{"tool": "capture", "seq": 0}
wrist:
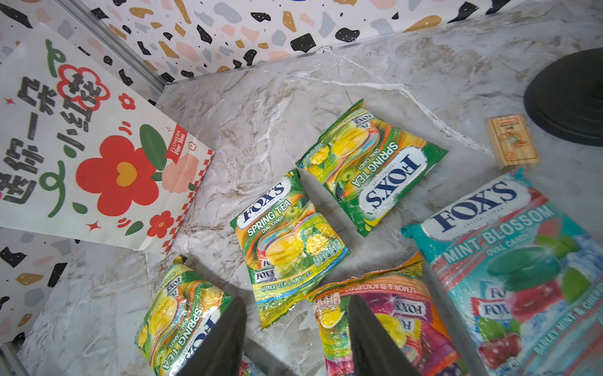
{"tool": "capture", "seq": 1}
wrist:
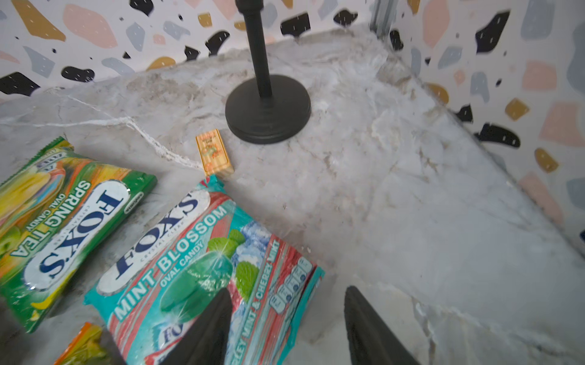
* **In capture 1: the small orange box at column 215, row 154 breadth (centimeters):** 3
